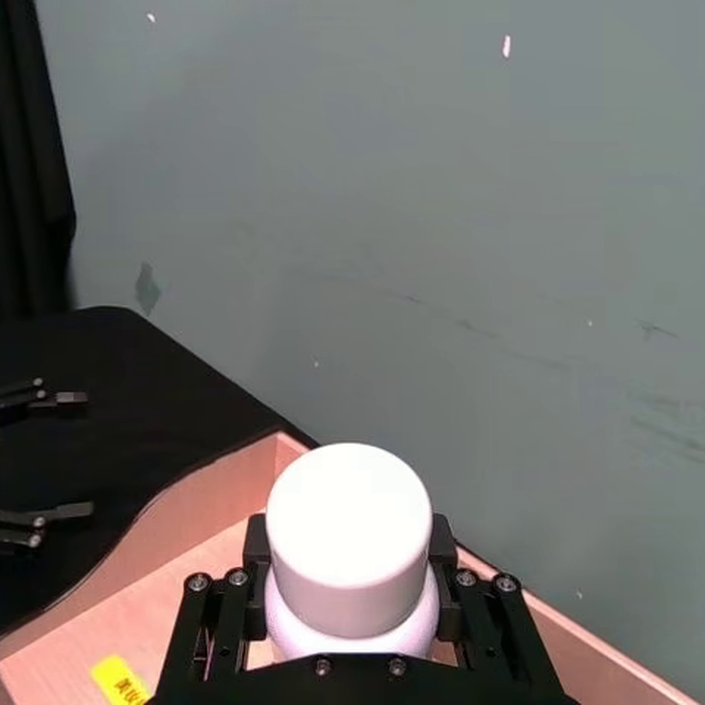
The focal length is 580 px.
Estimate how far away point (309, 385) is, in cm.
58.3
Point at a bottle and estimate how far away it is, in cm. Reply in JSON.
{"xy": [348, 510], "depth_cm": 12.5}
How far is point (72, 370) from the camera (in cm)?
67.4
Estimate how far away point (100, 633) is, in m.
0.281
